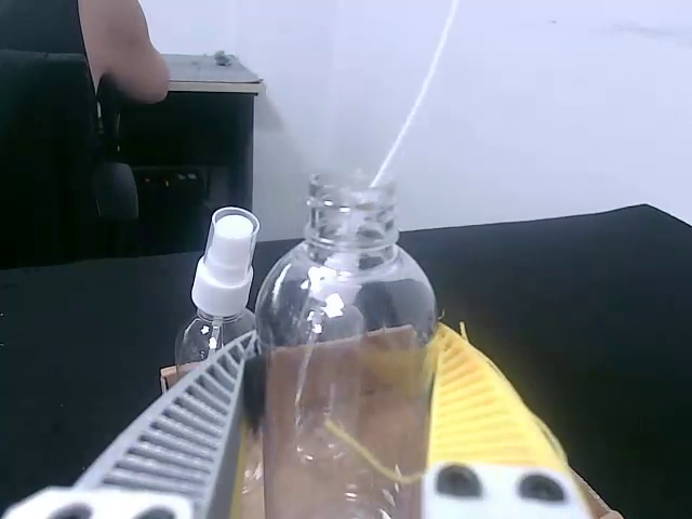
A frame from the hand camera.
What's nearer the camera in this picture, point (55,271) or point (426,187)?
Point (55,271) sits closer.
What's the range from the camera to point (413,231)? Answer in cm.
It's 58.6 centimeters away.
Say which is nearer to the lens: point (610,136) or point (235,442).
Point (235,442) is in front.
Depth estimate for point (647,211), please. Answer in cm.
73.3 centimeters from the camera.
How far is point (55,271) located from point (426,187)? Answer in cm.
Best guess: 109.2 centimeters.
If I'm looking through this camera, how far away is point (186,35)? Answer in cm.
Maybe 193.9 centimeters.
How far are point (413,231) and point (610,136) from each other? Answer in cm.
That's roughly 45.2 centimeters.
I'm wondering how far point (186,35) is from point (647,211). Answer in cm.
About 178.0 centimeters apart.
